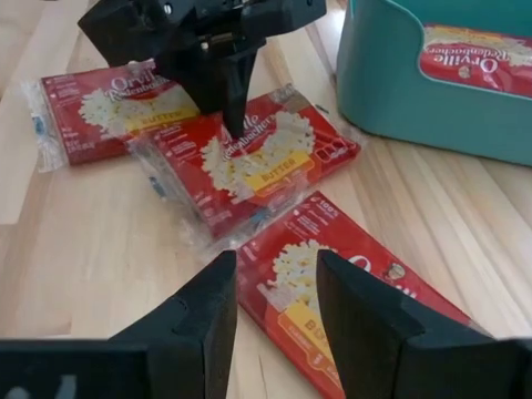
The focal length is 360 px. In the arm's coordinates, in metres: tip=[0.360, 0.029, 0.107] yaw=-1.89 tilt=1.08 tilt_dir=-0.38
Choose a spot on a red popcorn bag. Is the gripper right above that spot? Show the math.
Red popcorn bag: at (277, 295)
Spot straight below the gripper: (242, 374)
Error right in the image ≈ 0.019 m
Error up in the image ≈ 0.043 m
Image right, in the arm's axes = (cos(yaw), sin(yaw)) = (cos(-1.89), sin(-1.89)) = (-0.314, -0.949)
Image up, in the arm's axes = (-sin(yaw), cos(yaw)) = (0.949, -0.314)
Move = error right × image right + error up × image up = 0.019 × (-0.314, -0.949) + 0.043 × (0.949, -0.314) = (0.035, -0.032) m
Goal = tip + move = (0.360, 0.029) + (0.035, -0.032) = (0.395, -0.003) m
Length of the move = √(0.035² + (-0.032)²) = 0.047 m
Lined up (within 0.02 m)? 0.047 ≥ 0.02, so no
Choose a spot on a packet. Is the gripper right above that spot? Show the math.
Packet: at (233, 178)
Spot straight below the gripper: (242, 374)
Error right in the image ≈ -0.011 m
Error up in the image ≈ 0.134 m
Image right, in the arm's axes = (cos(yaw), sin(yaw)) = (cos(-1.89), sin(-1.89)) = (-0.314, -0.949)
Image up, in the arm's axes = (-sin(yaw), cos(yaw)) = (0.949, -0.314)
Move = error right × image right + error up × image up = -0.011 × (-0.314, -0.949) + 0.134 × (0.949, -0.314) = (0.131, -0.032) m
Goal = tip + move = (0.360, 0.029) + (0.131, -0.032) = (0.491, -0.003) m
Length of the move = √(0.131² + (-0.032)²) = 0.135 m
Lined up (within 0.02 m)? 0.135 ≥ 0.02, so no
